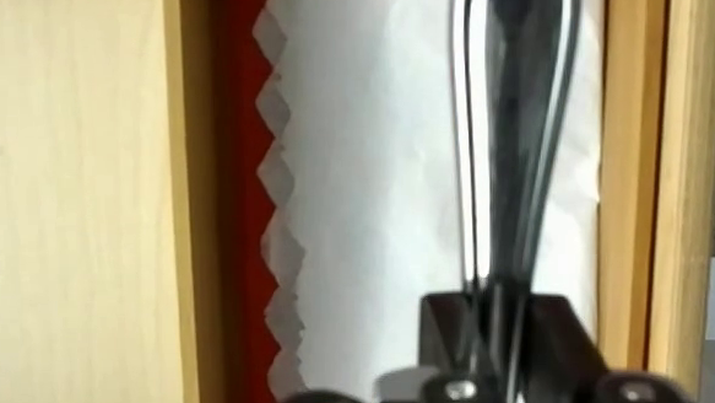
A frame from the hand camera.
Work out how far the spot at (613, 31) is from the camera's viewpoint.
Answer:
Roughly 32.3 cm
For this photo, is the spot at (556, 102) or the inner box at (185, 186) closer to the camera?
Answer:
The spot at (556, 102)
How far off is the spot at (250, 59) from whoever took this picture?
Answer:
Roughly 33.1 cm
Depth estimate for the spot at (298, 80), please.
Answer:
Roughly 33.1 cm
